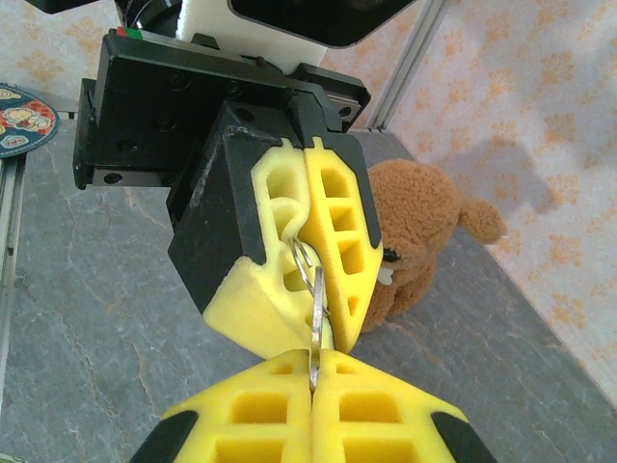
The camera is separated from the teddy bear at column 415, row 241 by 0.38 meters.
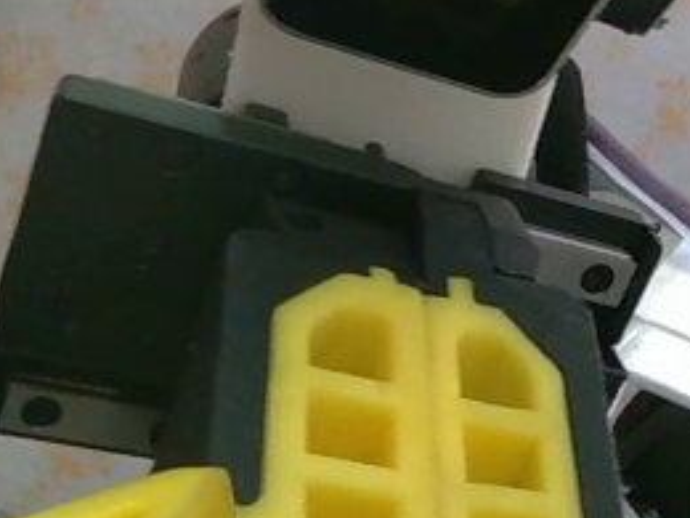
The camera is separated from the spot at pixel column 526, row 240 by 0.15 meters.
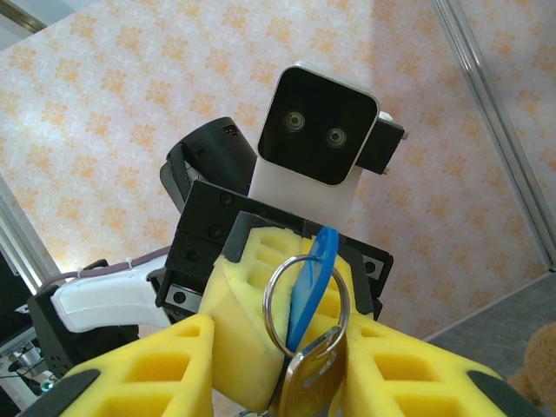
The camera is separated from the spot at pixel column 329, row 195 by 0.15 meters.
